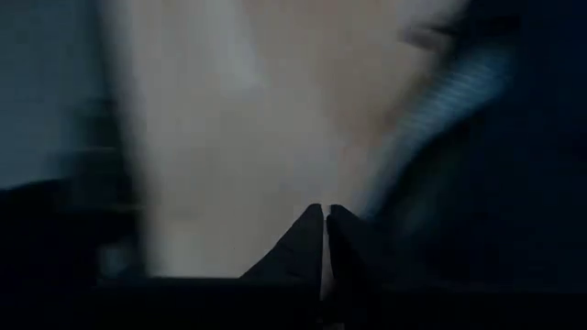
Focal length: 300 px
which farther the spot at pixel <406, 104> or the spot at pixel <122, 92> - the spot at pixel <122, 92>
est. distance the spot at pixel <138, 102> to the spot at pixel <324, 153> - 181 millimetres
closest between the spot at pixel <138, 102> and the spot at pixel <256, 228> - the spot at pixel <256, 228>
